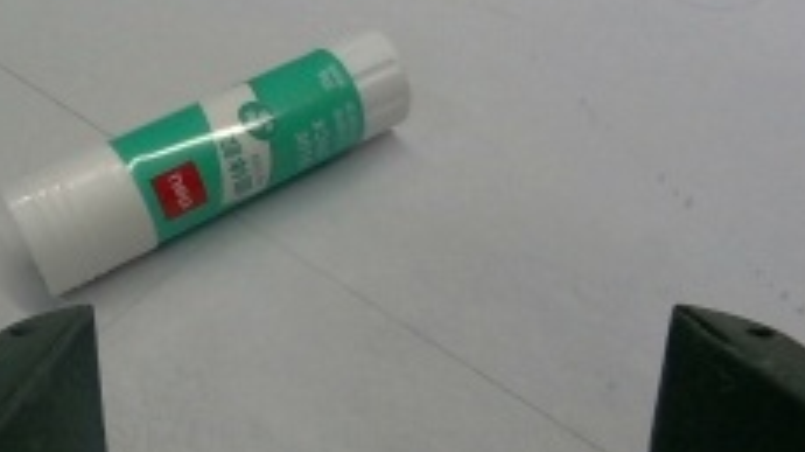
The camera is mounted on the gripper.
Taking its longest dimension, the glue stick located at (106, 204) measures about 9.5 cm.
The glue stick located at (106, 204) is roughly 2.4 cm across.
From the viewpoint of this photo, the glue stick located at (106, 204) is 16.2 cm away.
